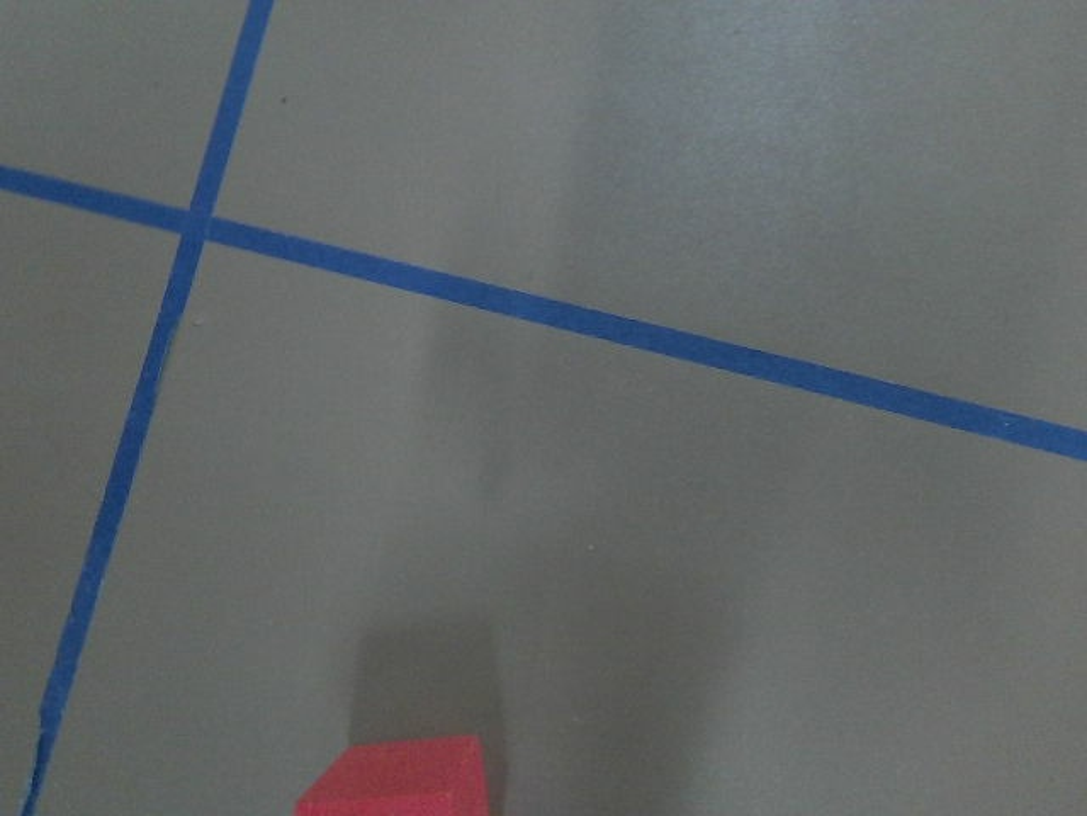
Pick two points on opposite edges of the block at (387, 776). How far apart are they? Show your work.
Physical span ≈ 5.5 cm
Endpoints: (321, 776), (483, 776)
Span in the image = 483 - 321 = 162 px
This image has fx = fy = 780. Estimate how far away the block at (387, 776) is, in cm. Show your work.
Depth = focal length × physical span / span in the image = 780 × 5.5 / 162 = 26.5 cm
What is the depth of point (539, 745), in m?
0.287
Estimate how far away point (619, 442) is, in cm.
29.0
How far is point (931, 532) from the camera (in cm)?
27.7
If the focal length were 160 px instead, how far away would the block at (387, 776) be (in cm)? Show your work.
Depth = focal length × physical span / span in the image = 160 × 5.5 / 162 = 5.4 cm
